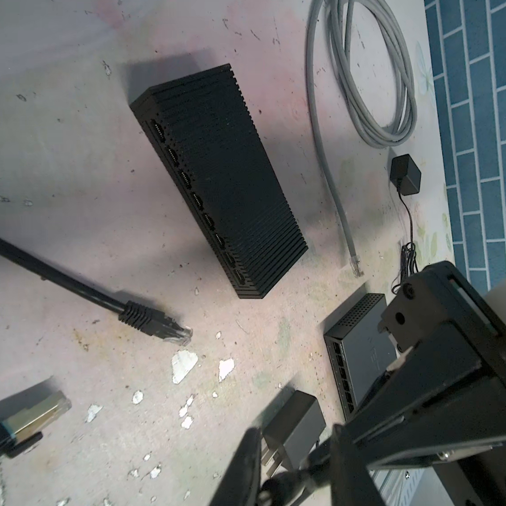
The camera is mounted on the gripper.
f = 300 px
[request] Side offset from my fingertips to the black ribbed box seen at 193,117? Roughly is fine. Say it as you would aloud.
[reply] six centimetres left
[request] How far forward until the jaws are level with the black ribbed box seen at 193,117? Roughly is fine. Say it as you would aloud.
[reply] fourteen centimetres
